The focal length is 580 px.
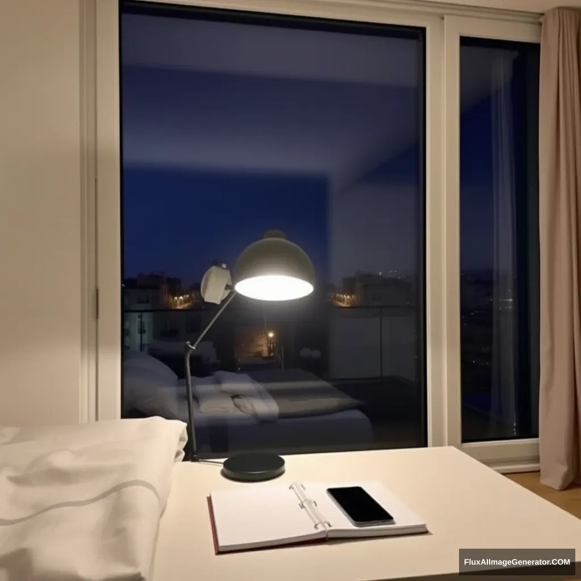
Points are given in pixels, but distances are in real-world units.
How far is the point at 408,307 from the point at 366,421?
50 cm

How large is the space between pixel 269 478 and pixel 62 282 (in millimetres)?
990

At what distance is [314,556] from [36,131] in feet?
5.29

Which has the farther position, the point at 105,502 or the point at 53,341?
the point at 53,341

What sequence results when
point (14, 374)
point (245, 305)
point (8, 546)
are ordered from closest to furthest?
point (8, 546) < point (14, 374) < point (245, 305)

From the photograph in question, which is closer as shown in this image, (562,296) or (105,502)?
(105,502)

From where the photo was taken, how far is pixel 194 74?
7.23ft

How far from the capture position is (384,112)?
7.74 feet

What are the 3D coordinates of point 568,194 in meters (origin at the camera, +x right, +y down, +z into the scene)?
(1.08, -0.37, 2.24)

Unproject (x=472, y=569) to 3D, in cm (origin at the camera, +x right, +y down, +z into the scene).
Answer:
(32, 49, 102)

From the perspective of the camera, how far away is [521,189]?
8.04ft

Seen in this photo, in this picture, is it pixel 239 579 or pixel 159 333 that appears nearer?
pixel 239 579

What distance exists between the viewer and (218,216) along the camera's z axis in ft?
7.32

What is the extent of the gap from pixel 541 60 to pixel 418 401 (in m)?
1.46

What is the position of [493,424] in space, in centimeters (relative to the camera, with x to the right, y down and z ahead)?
(87, 57, 247)

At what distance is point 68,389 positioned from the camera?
6.40ft

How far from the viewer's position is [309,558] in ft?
3.49

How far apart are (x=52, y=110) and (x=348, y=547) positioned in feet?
5.43

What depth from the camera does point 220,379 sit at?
2.26 metres

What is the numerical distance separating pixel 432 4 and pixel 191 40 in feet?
3.10

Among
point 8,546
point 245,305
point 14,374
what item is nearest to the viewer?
point 8,546

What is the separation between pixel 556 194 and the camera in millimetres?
2279

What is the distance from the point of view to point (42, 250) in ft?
6.33
